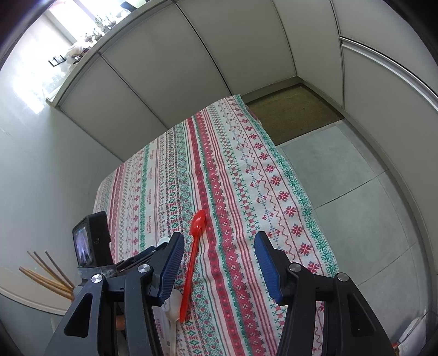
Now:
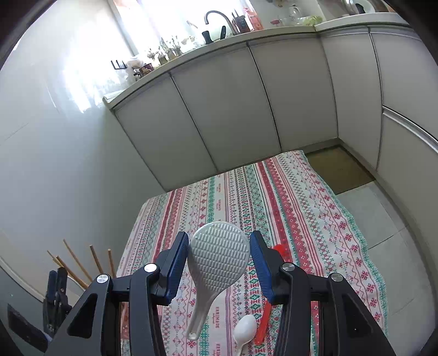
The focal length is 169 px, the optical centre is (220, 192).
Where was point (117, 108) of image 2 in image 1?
[61, 103]
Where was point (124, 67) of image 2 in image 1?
[63, 60]
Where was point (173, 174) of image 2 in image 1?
[129, 147]
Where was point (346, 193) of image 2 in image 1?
[310, 135]
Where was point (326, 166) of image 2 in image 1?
[286, 108]
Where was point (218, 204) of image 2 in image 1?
[150, 173]
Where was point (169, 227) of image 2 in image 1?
[115, 207]
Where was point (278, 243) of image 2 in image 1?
[199, 208]
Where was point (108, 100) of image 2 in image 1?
[51, 100]
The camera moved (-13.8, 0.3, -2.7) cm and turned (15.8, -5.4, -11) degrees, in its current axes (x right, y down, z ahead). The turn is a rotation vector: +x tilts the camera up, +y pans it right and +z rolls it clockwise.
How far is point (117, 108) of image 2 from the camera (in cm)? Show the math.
Same point in image 1: (61, 103)
Lens distortion: too large to triangulate
Estimated depth: about 75.3 cm
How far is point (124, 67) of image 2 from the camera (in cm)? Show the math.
Same point in image 1: (63, 60)
Lens distortion: too large to triangulate
Estimated depth: about 87.8 cm
